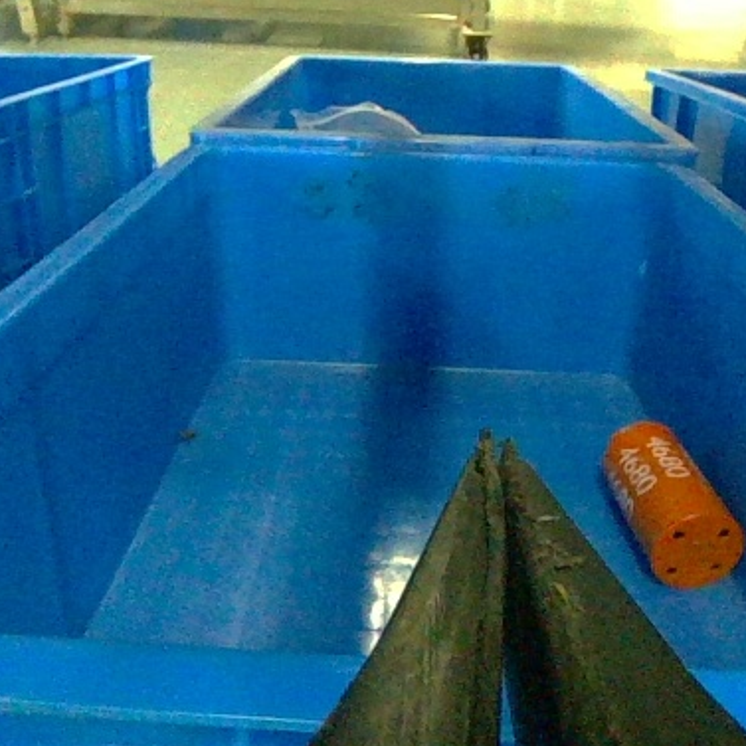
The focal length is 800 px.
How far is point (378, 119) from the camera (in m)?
0.76
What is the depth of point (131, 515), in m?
0.40
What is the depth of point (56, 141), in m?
0.72
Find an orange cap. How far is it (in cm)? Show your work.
Location: (671, 501)
Endpoints: (615, 434), (719, 581)
Span in pixels = sqrt((719 - 615)^2 + (581 - 434)^2) = 180 px
Physical span: about 8.6 cm
Depth = focal length * physical span / span in pixels = 800 * 8.6 / 180 = 38.2 cm
